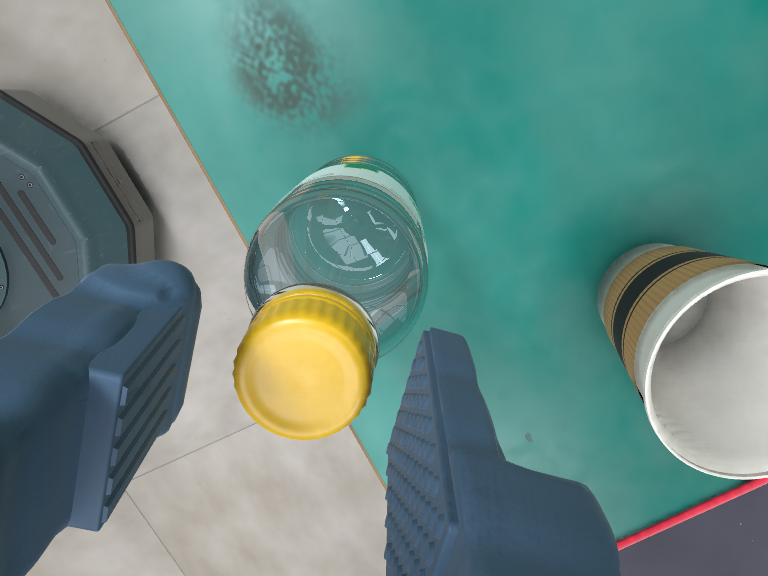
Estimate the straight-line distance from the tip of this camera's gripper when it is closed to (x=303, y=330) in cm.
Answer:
2.7

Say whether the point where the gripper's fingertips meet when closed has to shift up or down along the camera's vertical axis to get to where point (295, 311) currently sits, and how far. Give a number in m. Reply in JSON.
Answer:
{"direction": "up", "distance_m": 0.018}

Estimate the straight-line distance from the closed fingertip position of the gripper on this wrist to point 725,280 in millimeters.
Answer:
158

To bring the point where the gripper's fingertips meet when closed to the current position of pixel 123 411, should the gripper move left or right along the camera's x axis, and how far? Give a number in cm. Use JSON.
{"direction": "left", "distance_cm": 4.3}

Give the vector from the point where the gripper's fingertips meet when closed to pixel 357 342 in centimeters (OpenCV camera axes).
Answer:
(-1.0, -1.1, -0.7)

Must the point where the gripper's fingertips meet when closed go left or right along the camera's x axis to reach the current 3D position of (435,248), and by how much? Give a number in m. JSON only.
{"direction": "right", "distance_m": 0.025}

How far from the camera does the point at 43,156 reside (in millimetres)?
906

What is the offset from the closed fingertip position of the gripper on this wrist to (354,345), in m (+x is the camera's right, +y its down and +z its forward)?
(-0.010, -0.011, -0.008)

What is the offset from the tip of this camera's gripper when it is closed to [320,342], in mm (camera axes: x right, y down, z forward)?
(-18, -11, -8)

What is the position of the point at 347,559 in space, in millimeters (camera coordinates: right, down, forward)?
(-76, 563, 1306)

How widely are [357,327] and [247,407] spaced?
30mm

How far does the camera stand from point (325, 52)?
12.67 inches

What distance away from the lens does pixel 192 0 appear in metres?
0.316

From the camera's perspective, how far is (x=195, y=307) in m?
0.124

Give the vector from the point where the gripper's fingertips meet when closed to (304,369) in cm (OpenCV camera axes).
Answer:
(-2.1, -0.5, -0.6)

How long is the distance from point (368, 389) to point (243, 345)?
2.9 cm

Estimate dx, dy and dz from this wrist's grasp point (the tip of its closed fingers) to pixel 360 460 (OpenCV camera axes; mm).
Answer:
(-50, 316, 1096)

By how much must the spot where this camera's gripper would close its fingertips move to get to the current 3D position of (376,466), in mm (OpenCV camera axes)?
(-9, 88, 247)

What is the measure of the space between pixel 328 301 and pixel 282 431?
3.1 centimetres

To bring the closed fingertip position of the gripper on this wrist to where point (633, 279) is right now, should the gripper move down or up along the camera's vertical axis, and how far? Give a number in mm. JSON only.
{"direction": "up", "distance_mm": 27}
